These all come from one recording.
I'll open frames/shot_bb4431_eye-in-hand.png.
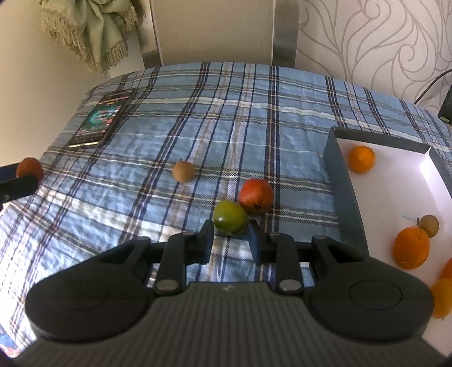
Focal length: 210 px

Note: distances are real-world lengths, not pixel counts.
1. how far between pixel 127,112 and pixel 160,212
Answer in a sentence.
In the real scene, pixel 127,112 and pixel 160,212 are separated by 22.5 centimeters, point to point.
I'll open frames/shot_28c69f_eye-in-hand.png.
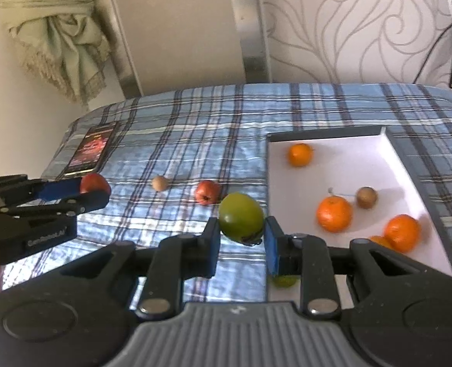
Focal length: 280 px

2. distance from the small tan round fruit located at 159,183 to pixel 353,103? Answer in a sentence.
The actual distance between the small tan round fruit located at 159,183 and pixel 353,103 is close to 37.6 centimeters.
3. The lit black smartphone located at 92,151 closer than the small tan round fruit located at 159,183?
no
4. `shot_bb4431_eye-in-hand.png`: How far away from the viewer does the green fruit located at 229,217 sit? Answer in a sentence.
The distance from the camera to the green fruit located at 229,217 is 16.7 centimeters.
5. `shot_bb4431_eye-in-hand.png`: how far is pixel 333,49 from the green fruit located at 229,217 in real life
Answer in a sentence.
As the crow flies, the green fruit located at 229,217 to pixel 333,49 is 50.6 centimeters.
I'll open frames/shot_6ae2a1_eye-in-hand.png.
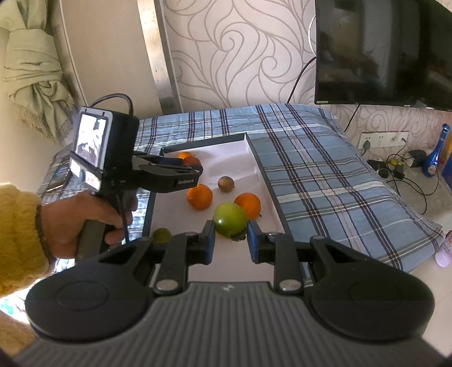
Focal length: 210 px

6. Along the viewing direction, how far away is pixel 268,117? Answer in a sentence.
From the viewpoint of this photo, pixel 268,117 is 54.2 centimeters away.
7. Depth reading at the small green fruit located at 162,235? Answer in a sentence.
Looking through the camera, the small green fruit located at 162,235 is about 26.4 centimeters away.
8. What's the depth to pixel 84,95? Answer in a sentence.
Looking through the camera, pixel 84,95 is about 59.3 centimeters away.
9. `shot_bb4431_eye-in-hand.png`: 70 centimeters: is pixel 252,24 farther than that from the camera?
no
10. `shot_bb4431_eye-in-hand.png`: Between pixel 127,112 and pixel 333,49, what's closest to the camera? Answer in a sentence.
For pixel 127,112 versus pixel 333,49, closer to the camera is pixel 127,112.
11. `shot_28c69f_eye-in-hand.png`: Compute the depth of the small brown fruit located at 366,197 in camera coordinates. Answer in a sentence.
The camera is separated from the small brown fruit located at 366,197 by 29.8 centimeters.
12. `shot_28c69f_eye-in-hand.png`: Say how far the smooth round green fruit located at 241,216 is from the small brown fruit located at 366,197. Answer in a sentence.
The distance from the smooth round green fruit located at 241,216 to the small brown fruit located at 366,197 is 21.7 centimeters.
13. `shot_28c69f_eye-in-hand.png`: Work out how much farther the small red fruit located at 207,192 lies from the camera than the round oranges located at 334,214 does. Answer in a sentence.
The small red fruit located at 207,192 is farther from the camera than the round oranges located at 334,214 by 7.8 centimeters.
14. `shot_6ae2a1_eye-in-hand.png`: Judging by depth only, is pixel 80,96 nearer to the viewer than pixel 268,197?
no
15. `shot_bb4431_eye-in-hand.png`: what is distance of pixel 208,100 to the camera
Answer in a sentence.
The camera is separated from pixel 208,100 by 32.3 centimeters.
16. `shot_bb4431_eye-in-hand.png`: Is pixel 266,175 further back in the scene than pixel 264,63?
no
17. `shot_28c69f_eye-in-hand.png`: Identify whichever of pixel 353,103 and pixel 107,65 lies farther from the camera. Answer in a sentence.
Measured from the camera, the farther of pixel 353,103 and pixel 107,65 is pixel 107,65.
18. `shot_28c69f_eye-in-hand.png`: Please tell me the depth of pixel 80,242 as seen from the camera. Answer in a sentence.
The depth of pixel 80,242 is 35.6 centimeters.
